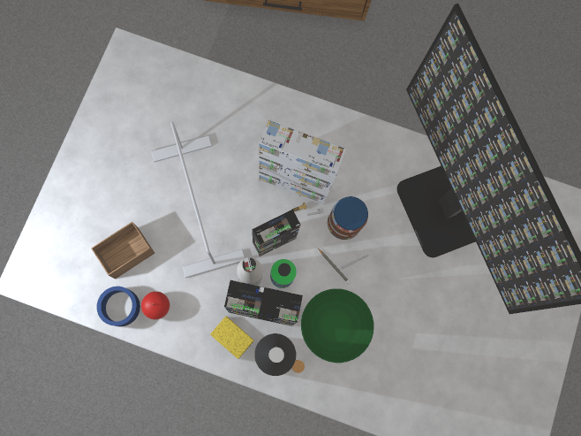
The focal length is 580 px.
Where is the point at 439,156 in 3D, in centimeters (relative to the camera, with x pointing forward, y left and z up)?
(142.9, -35.9, 14.7)

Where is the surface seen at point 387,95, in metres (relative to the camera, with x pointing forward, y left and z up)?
(2.347, -0.383, 0.484)

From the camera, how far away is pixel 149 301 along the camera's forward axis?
1405 millimetres

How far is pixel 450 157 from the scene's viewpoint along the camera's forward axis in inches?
53.94

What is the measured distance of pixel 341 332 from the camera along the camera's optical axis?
147.2cm

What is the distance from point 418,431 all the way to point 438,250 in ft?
1.483

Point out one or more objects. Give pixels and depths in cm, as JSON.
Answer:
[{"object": "jar", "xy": [347, 218], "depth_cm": 141.6}, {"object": "sponge", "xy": [231, 337], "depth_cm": 143.3}, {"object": "bowl", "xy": [337, 325], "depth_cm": 147.6}]

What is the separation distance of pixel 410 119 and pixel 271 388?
1311 mm

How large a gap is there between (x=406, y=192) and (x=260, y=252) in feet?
1.389

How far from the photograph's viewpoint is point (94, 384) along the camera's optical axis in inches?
80.42

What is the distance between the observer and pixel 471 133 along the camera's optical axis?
123.1 cm

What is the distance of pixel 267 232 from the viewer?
1345mm

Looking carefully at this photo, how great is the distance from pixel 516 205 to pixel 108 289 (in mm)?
950

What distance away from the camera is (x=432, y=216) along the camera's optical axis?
5.074ft

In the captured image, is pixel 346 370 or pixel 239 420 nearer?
pixel 346 370

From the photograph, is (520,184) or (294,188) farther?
(294,188)

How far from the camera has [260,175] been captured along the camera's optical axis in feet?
4.929

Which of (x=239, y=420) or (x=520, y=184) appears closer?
(x=520, y=184)
